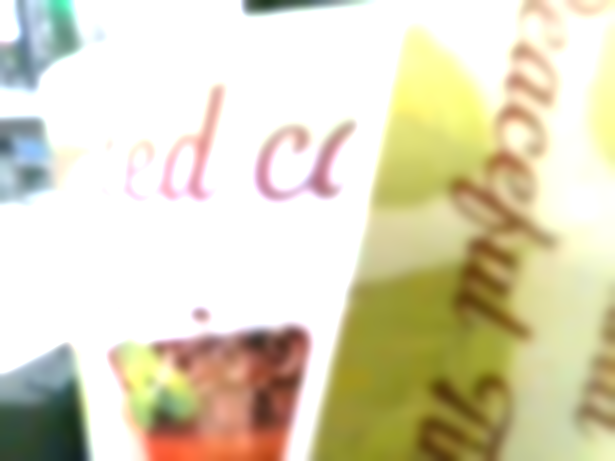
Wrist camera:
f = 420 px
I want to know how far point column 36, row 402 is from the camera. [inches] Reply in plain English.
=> The depth is 2.0 inches.
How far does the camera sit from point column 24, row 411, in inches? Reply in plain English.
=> It's 1.9 inches away.
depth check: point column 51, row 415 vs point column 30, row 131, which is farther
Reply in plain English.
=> Point column 30, row 131 is farther.
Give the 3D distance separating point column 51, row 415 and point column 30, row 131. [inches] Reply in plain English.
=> Approximately 39.0 inches.
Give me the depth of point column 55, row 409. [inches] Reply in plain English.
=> 2.1 inches or so.
